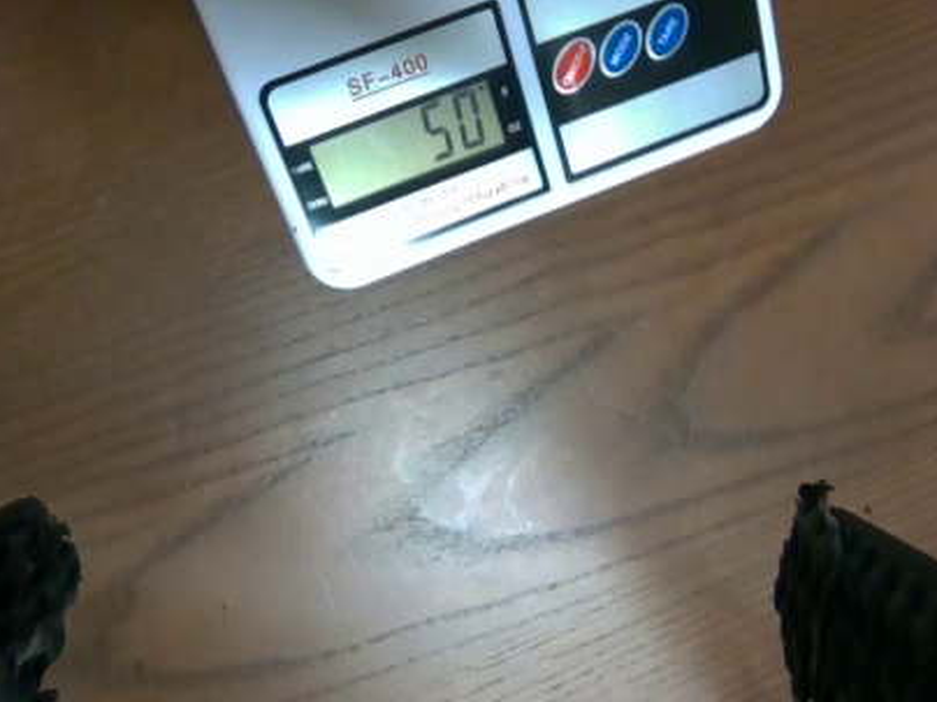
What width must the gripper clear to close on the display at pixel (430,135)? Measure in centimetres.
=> About 1.8 centimetres.
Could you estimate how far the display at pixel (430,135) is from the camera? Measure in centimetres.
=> About 20.7 centimetres.
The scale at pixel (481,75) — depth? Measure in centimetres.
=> Around 20.5 centimetres.
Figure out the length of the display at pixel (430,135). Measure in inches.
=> Maybe 2.0 inches.
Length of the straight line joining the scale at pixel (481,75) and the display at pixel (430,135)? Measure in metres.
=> Close to 0.021 metres.
